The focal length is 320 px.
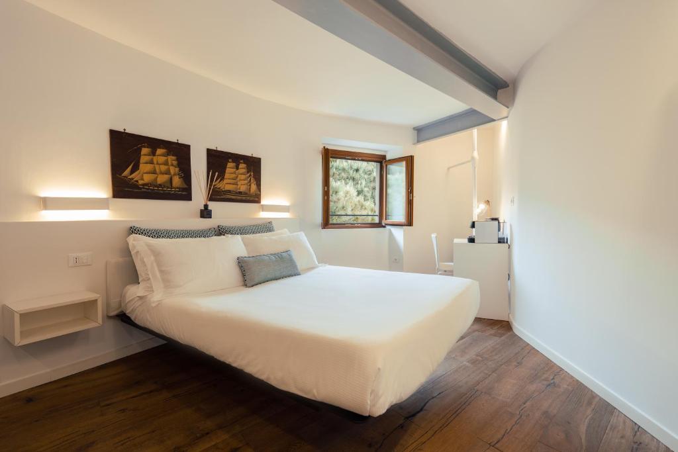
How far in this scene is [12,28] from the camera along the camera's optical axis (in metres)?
2.12

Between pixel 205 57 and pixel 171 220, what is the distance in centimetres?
151

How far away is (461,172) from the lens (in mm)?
5582

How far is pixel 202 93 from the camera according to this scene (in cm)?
328

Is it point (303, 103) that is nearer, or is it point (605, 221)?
point (605, 221)

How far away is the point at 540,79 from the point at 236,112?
3064 millimetres

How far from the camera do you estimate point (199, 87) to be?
10.6 ft

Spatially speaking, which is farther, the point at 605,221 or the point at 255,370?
the point at 605,221

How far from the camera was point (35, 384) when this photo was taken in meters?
2.20

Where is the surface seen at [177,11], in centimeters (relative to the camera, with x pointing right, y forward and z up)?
(-114, 226, 152)

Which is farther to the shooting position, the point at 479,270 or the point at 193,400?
the point at 479,270

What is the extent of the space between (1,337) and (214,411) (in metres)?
1.49

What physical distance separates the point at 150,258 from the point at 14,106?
4.33 feet

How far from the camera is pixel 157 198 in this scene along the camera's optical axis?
9.70 feet

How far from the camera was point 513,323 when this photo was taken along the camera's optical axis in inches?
134

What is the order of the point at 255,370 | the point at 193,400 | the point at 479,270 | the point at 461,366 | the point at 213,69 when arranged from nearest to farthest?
1. the point at 255,370
2. the point at 193,400
3. the point at 461,366
4. the point at 213,69
5. the point at 479,270

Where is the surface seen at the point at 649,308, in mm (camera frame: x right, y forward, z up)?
(1736, 1787, -462)

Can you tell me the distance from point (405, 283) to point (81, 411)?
7.41 feet

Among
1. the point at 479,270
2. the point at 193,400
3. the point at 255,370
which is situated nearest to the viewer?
the point at 255,370

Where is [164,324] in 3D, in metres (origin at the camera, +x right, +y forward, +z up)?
(-1.18, 2.16, -0.67)

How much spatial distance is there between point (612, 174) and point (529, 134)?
1.21 metres

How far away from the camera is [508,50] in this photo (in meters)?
2.86

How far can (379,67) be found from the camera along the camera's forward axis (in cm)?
310
